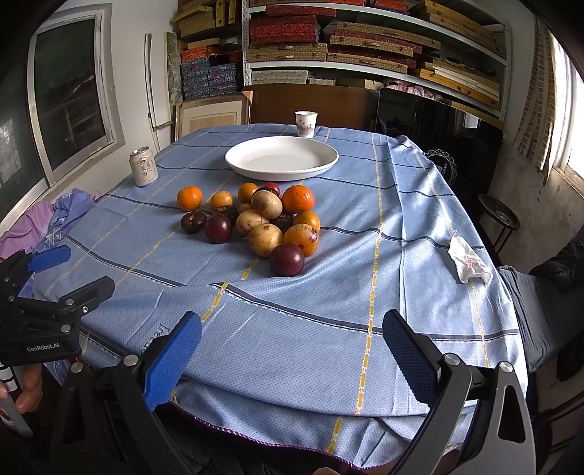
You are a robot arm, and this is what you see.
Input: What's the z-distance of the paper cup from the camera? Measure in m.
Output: 0.625
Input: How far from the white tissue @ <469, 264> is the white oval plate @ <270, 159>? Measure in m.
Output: 0.473
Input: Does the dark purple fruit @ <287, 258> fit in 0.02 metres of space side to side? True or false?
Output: false
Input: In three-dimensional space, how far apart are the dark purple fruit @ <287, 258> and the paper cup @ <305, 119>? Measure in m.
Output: 0.564
